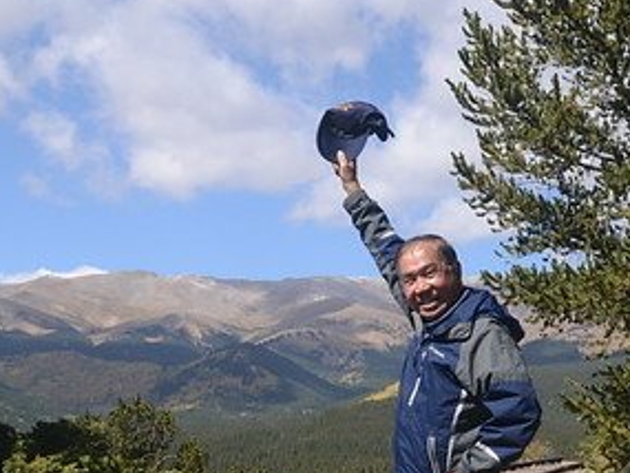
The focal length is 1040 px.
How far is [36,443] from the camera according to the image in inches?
465

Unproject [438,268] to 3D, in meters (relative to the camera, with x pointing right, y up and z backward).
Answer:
(0.58, -0.16, -4.90)

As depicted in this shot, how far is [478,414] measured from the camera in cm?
466

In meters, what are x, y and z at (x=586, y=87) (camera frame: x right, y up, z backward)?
(3.63, 1.96, -14.19)

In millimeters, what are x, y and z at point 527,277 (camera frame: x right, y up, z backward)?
(2780, -556, -13667)

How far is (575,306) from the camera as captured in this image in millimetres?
13169

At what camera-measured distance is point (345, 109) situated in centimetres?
596

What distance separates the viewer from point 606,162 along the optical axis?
46.1 ft

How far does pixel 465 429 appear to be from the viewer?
15.2ft

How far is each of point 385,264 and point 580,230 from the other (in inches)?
350

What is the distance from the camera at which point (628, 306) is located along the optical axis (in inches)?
515

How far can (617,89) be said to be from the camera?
1397 cm

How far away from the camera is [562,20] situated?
14278mm
